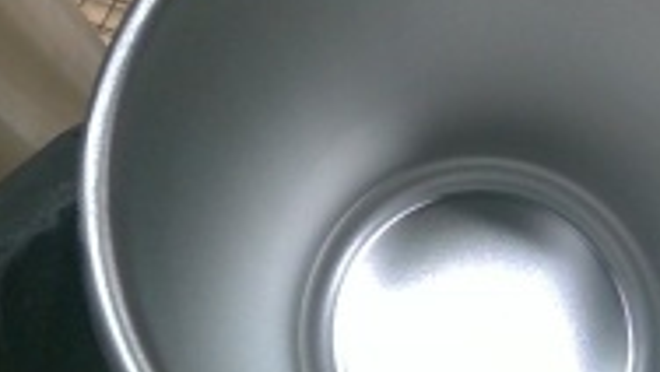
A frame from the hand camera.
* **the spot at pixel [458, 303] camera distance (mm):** 111
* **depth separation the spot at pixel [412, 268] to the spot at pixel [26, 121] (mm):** 83
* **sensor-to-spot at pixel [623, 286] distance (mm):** 107
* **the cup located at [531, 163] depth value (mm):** 110
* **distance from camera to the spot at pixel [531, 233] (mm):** 114
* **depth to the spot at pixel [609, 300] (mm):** 107
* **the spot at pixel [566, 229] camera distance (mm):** 113
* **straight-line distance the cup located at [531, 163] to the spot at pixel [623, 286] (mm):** 22
